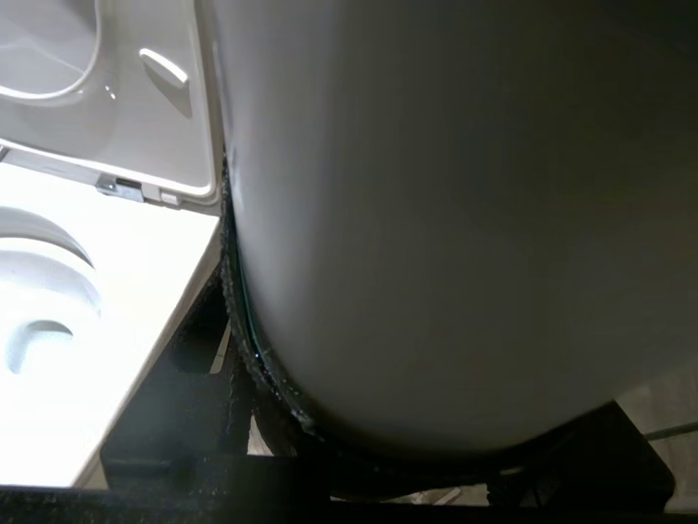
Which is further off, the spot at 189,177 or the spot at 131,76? spot at 189,177
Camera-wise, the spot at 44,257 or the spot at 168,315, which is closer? spot at 168,315
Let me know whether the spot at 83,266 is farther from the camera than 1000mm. No
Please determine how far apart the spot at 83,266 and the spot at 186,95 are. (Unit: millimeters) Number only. 266
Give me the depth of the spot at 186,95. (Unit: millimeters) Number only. 413
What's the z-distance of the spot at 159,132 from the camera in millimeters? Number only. 449
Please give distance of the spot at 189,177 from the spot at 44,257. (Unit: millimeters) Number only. 227
